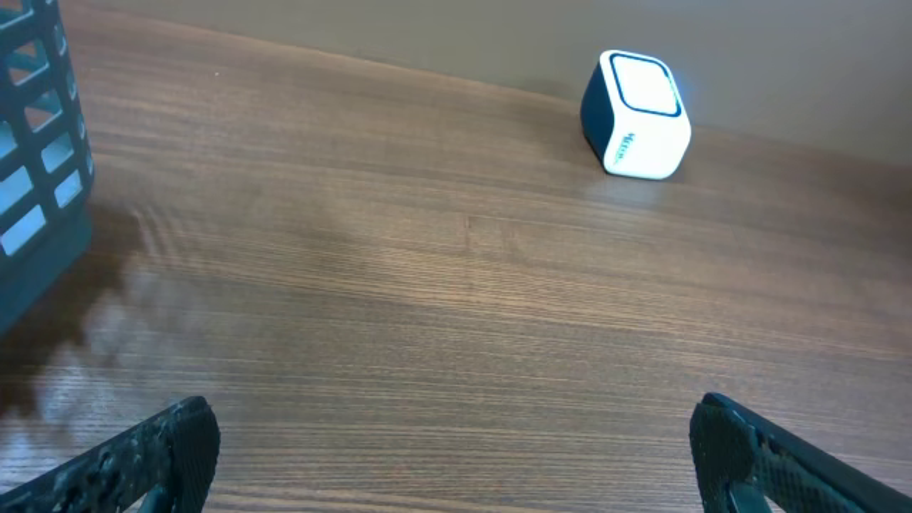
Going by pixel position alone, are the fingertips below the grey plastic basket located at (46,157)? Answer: Yes.
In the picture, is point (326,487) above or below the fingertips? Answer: Below.
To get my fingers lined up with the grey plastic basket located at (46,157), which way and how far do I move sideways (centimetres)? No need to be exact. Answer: Left: 19 cm.
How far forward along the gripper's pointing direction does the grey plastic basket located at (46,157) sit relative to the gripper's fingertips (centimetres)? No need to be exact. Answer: About 14 cm.
